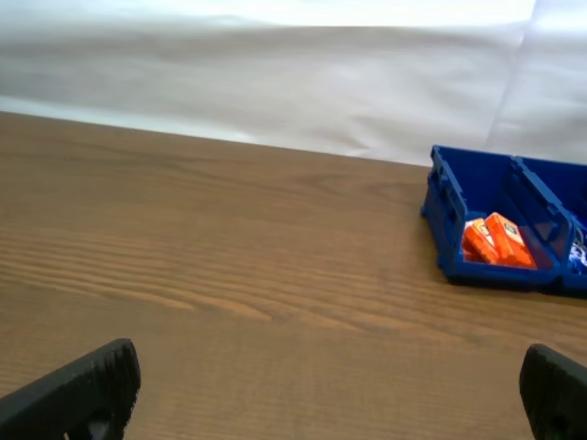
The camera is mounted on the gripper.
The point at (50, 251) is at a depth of 37.9 cm.
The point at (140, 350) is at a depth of 29.3 cm.
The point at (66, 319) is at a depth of 31.3 cm.
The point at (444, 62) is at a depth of 51.3 cm.
